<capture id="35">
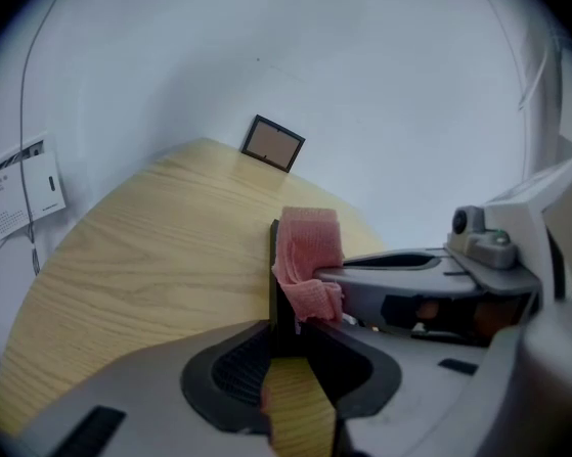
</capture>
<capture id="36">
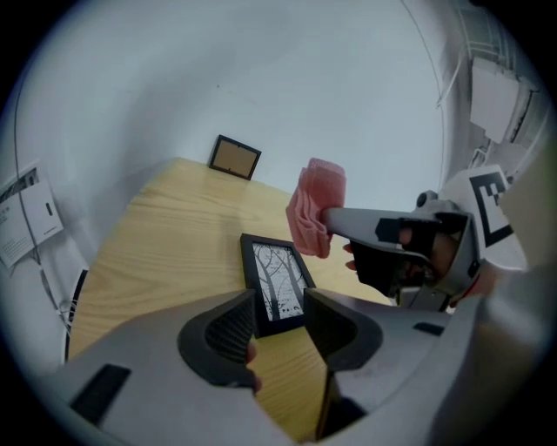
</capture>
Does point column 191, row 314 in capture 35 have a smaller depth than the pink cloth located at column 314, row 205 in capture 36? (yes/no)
yes
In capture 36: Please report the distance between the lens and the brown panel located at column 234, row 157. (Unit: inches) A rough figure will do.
16
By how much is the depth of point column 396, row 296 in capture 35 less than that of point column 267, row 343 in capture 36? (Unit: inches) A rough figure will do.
2
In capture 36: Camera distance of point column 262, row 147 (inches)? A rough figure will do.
17
